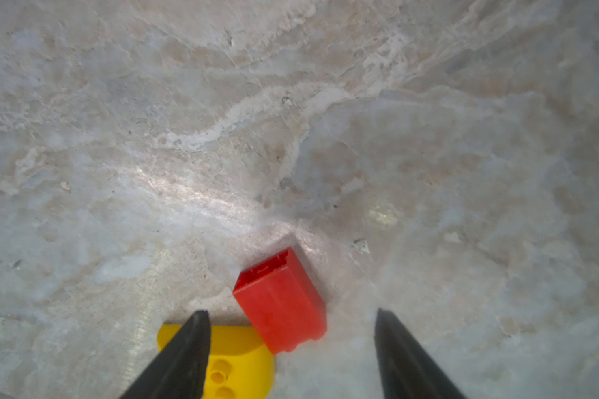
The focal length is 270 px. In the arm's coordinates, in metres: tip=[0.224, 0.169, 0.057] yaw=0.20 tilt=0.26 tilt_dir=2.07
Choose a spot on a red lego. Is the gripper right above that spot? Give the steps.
Red lego: at (276, 294)
Spot straight below the gripper: (295, 274)
Gap right in the image: about -0.008 m
Gap up in the image: about -0.010 m
Image right, in the arm's axes = (cos(yaw), sin(yaw)) = (cos(0.20), sin(0.20)) = (0.980, 0.199)
Image up, in the arm's axes = (-sin(yaw), cos(yaw)) = (-0.199, 0.980)
Move = gap right * image right + gap up * image up = -0.008 * (0.980, 0.199) + (-0.010) * (-0.199, 0.980) = (-0.006, -0.011) m
Goal = tip + move = (0.224, 0.169) + (-0.006, -0.011) = (0.218, 0.158) m
Length of the move = sqrt((-0.006)^2 + (-0.011)^2) = 0.013 m
Lined up (within 0.02 m)? 0.013 < 0.02, so yes
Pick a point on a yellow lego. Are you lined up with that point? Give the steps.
Yellow lego: at (241, 364)
Spot straight below the gripper: (295, 274)
Gap right in the image: about -0.026 m
Gap up in the image: about -0.046 m
Image right, in the arm's axes = (cos(yaw), sin(yaw)) = (cos(0.20), sin(0.20)) = (0.980, 0.199)
Image up, in the arm's axes = (-sin(yaw), cos(yaw)) = (-0.199, 0.980)
Move = gap right * image right + gap up * image up = -0.026 * (0.980, 0.199) + (-0.046) * (-0.199, 0.980) = (-0.016, -0.050) m
Goal = tip + move = (0.224, 0.169) + (-0.016, -0.050) = (0.208, 0.119) m
Length of the move = sqrt((-0.016)^2 + (-0.050)^2) = 0.052 m
Lined up (within 0.02 m)? 0.052 >= 0.02, so no
